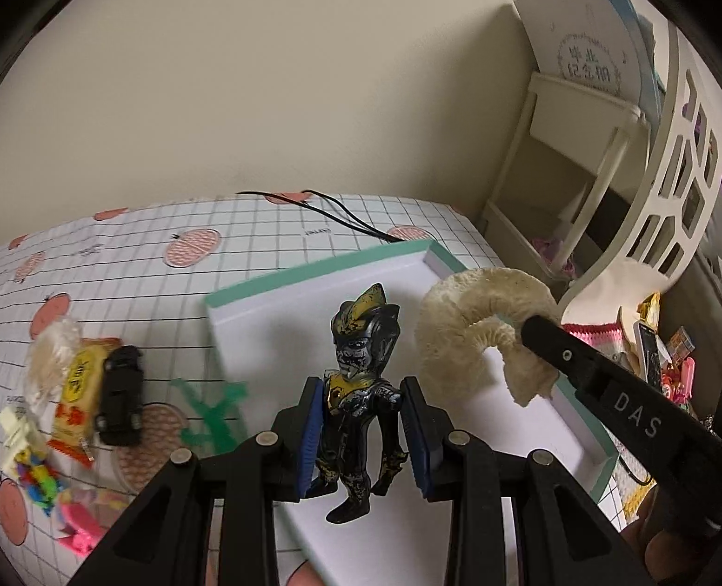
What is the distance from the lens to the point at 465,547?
37 millimetres

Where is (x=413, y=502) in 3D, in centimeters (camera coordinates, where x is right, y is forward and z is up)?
(3.3, 13.8, -12.6)

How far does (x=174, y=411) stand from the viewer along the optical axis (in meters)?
0.152

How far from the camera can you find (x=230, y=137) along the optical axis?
1.097 feet

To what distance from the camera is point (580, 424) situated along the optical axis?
17.0 cm

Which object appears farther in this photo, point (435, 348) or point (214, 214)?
point (214, 214)

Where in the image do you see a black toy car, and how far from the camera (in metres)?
[121,397], 0.124 metres

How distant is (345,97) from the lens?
336mm

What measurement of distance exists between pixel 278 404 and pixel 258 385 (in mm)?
20

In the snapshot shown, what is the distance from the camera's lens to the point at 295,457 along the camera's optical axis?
69 mm

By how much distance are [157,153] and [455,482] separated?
0.487 m

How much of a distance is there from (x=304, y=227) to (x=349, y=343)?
0.797 feet

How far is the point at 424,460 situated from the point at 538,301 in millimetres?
123

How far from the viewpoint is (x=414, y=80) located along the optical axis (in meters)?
0.328

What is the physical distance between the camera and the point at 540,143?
1.313 feet

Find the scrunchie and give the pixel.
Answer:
(458, 327)

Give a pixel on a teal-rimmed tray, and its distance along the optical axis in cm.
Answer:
(314,272), 24.2 cm

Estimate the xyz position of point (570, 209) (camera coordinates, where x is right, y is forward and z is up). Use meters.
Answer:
(0.497, 0.526, 0.209)

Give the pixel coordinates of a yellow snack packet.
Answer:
(79, 402)

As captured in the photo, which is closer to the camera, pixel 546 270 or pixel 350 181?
pixel 546 270

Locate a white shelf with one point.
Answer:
[570,179]

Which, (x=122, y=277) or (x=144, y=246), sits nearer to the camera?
(x=122, y=277)
